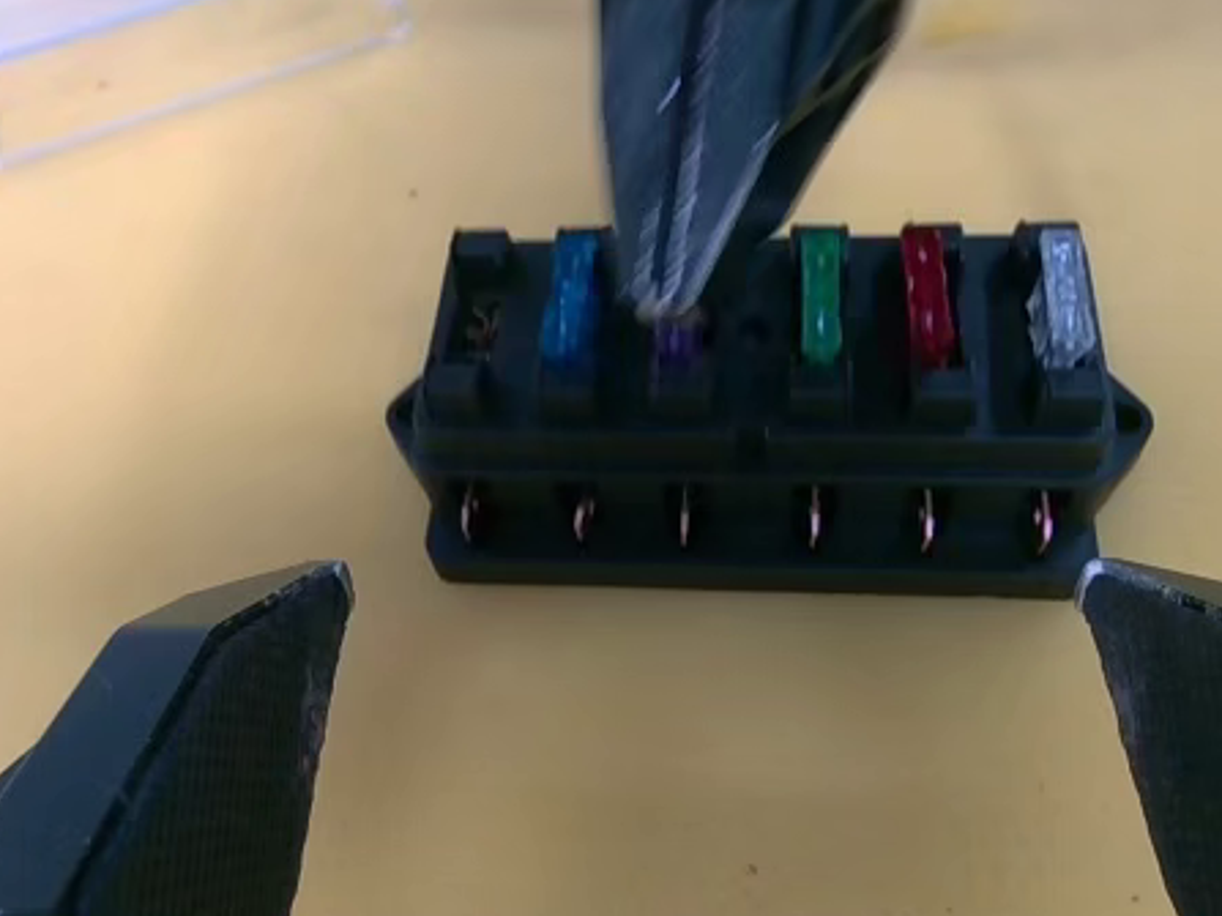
Prompt: Can you tell how far the red fuse near (933, 337) is from the camera? (Unit: inches) A rough figure will do.
Response: Depth: 5 in.

Prompt: Set the gripper width for the black fuse box near (769, 452): how wide is it? (Unit: inches) A rough figure will do.
Response: I'd put it at 2 in.

Prompt: What's the depth to the black fuse box near (769, 452)? (Unit: inches) A rough figure will do.
Response: Estimated at 5 in.

Prompt: How far from the camera would you say the green fuse near (818, 241) is? (Unit: inches) A rough figure will do.
Response: I'd say 5 in.

Prompt: how long is the black fuse box near (769, 452) actually, not in the image
(Unit: inches) A rough figure will do.
Response: My estimate is 4 in.

